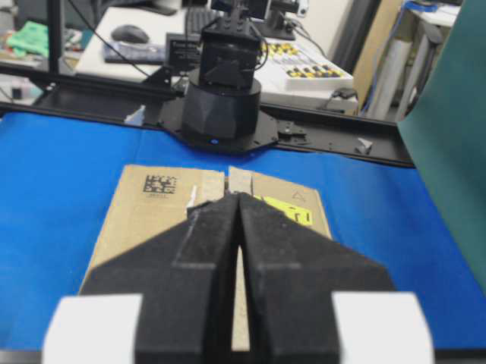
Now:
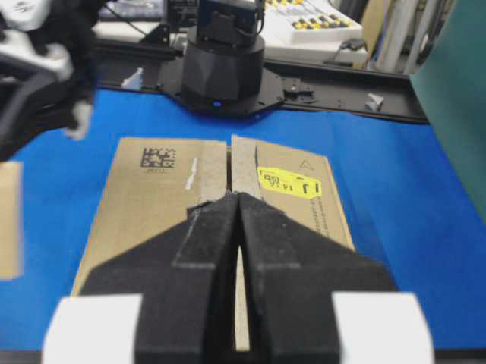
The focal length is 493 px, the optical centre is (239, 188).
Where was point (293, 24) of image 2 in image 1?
[288, 72]
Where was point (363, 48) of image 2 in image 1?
[354, 97]
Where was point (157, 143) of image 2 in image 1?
[159, 171]
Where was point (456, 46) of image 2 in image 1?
[440, 96]
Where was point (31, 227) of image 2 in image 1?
[34, 247]
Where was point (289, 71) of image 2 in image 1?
[283, 114]
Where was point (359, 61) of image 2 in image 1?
[350, 108]
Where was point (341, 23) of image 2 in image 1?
[333, 73]
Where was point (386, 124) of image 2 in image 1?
[374, 166]
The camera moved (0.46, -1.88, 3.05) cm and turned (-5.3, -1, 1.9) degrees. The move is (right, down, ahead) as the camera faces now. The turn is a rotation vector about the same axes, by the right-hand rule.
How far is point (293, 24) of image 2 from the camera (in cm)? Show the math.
In image 1: (288, 72)
Lens distortion: small
With the camera's turn undone = (288, 72) rotated by (5.3, 1, -1.9) degrees = (293, 21)
Parallax in y = 21 - 24 = -3 px, too small to triangulate
Estimated depth: about 120.1 cm
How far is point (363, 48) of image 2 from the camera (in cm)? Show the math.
In image 1: (354, 97)
Lens distortion: small
With the camera's turn undone = (354, 97) rotated by (5.3, 1, -1.9) degrees = (362, 44)
Parallax in y = 44 - 48 = -4 px, too small to triangulate
Estimated depth: about 118.1 cm
